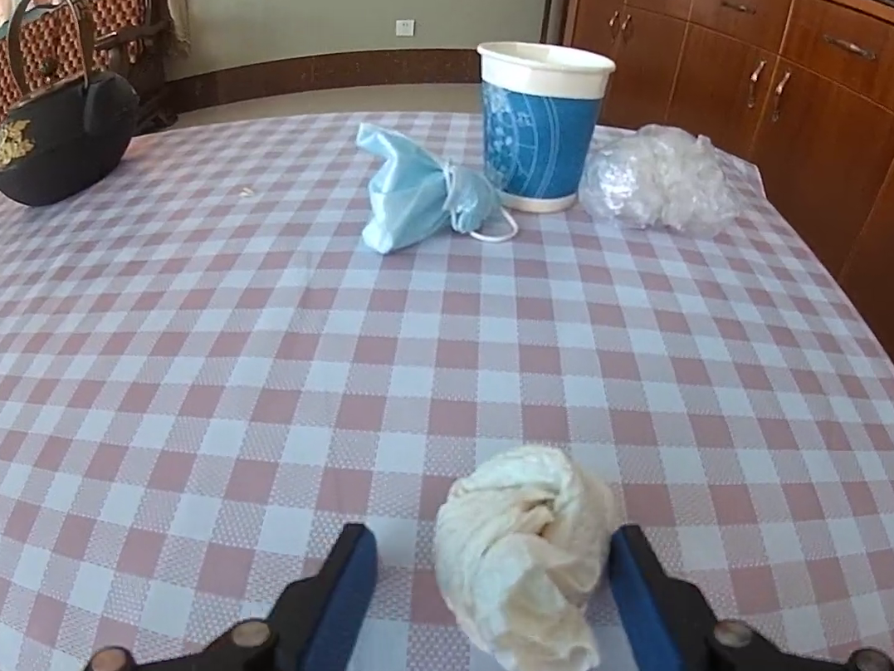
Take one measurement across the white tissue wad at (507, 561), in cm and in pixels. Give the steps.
Actual span: about 3.6 cm
Opposite edges: (434, 551), (600, 575)
Apparent span = sqrt((600 - 434)^2 + (575 - 551)^2) = 168 px
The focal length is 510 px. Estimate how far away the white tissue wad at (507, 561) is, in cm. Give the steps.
Depth = focal length * actual span / apparent span = 510 * 3.6 / 168 = 10.9 cm
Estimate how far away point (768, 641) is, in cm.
7.0
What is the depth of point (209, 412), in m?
0.152
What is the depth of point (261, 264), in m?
0.212
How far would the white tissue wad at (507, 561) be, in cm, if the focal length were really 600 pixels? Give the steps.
Depth = focal length * actual span / apparent span = 600 * 3.6 / 168 = 12.9 cm
